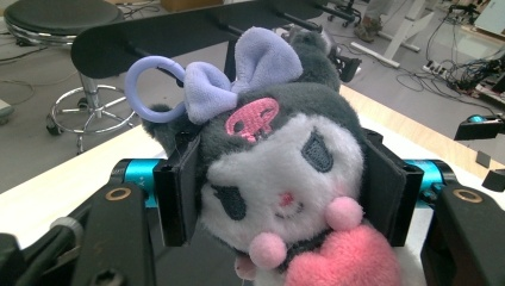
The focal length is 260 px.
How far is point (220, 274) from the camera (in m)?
0.233
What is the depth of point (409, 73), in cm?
255.0
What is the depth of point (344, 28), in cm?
315.7
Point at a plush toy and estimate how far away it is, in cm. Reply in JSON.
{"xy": [281, 161], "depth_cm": 8.2}
